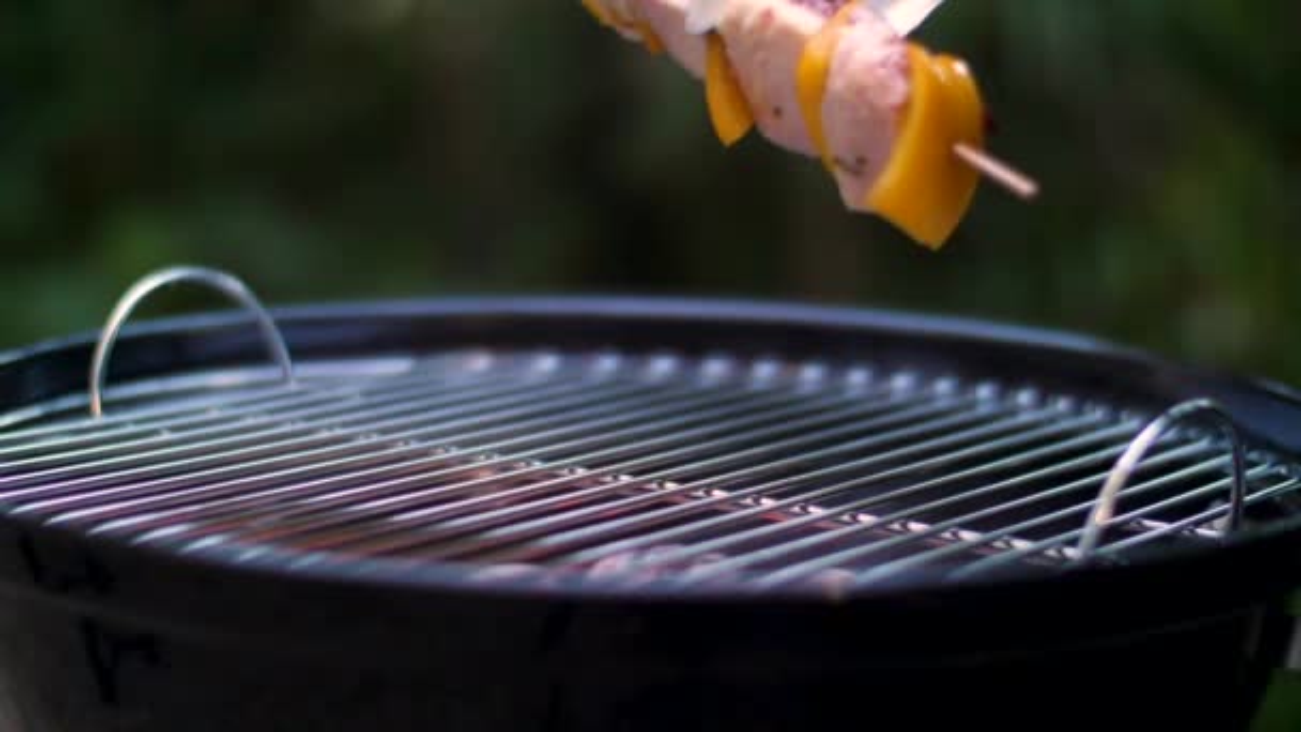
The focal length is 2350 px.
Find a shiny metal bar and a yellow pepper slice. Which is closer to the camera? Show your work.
Shiny metal bar: pixel (561, 482), depth ≈ 72.3 cm
Yellow pepper slice: pixel (929, 153), depth ≈ 63.5 cm
Depths: 63.5 < 72.3
Closer to the camera: yellow pepper slice
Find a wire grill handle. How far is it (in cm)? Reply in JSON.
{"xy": [176, 279], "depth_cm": 80.8}
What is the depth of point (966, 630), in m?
0.574
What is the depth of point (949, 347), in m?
0.892
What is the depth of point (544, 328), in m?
0.944
